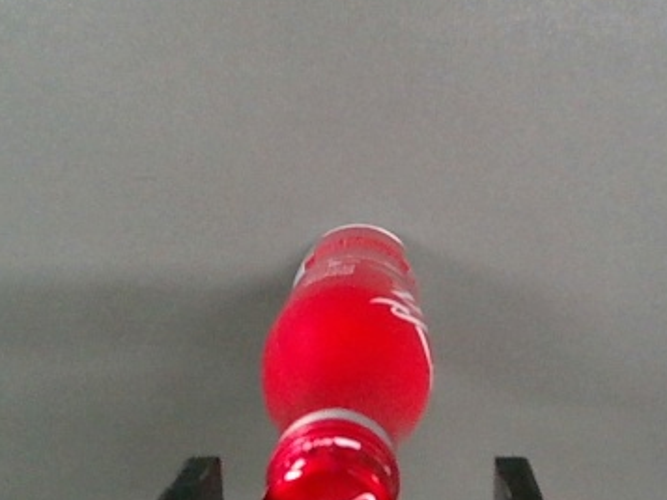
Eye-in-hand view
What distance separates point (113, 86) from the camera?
30.3 cm.
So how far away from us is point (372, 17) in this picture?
29.0 cm.
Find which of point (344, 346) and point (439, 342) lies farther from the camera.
Point (439, 342).
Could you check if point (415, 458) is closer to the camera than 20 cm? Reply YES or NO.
NO.
